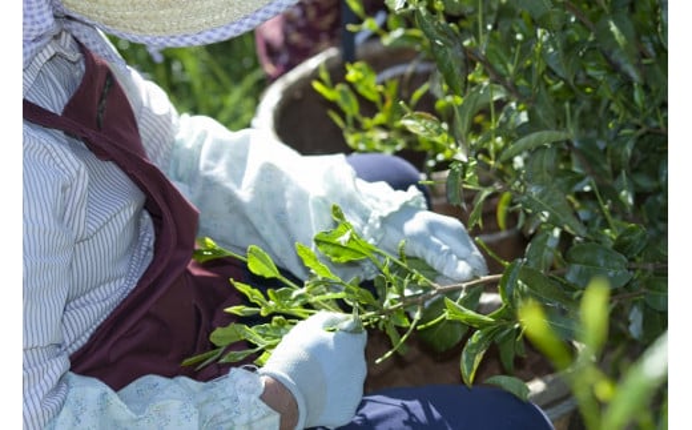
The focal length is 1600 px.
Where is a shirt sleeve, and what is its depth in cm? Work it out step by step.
Location: (274, 192)
Endpoints: (171, 163), (421, 208)
Size in the image = sqrt((421 - 171)^2 + (208 - 163)^2) = 254 px
True size: about 32.9 cm
Depth = focal length * true size / size in the image = 1600 * 32.9 / 254 = 207.2 cm
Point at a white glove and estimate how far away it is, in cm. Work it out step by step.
Location: (434, 242)
Endpoints: (385, 217), (486, 269)
Size in the image = sqrt((486 - 385)^2 + (269 - 217)^2) = 114 px
True size: about 14.3 cm
Depth = focal length * true size / size in the image = 1600 * 14.3 / 114 = 200.7 cm
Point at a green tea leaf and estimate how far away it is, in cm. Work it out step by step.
Location: (445, 49)
Endpoints: (423, 8), (463, 91)
Size in the image = sqrt((463 - 423)^2 + (91 - 8)^2) = 92 px
True size: about 11.2 cm
Depth = focal length * true size / size in the image = 1600 * 11.2 / 92 = 194.8 cm
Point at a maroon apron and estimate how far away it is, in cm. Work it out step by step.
Location: (171, 273)
Endpoints: (83, 47), (178, 374)
Size in the image = sqrt((178 - 83)^2 + (374 - 47)^2) = 341 px
True size: about 40.7 cm
Depth = focal length * true size / size in the image = 1600 * 40.7 / 341 = 191.0 cm
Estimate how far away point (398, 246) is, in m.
1.975
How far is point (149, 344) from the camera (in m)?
1.902
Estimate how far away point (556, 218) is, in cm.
198.5
